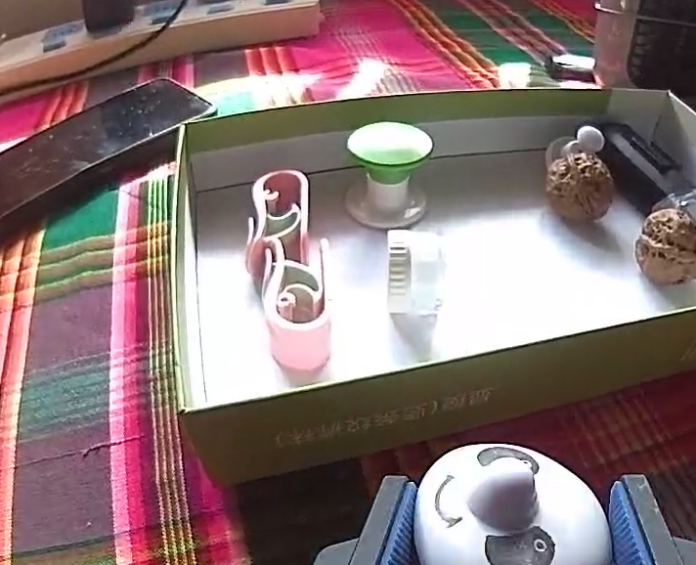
Tell me how far into the scene the surface at <649, 286> sits, measured from the camera.
1: 10.9 cm
2: 5.6 cm
3: 41.7 cm
4: 21.4 cm
4

what depth is the surface at <416, 520> at
1: 6.0 cm
2: 10.9 cm
3: 3.4 cm
2

How far would I have to move to get from the surface at <688, 63> to the surface at <597, 118> in a straight line?
1: 5.6 cm
2: 9.4 cm
2

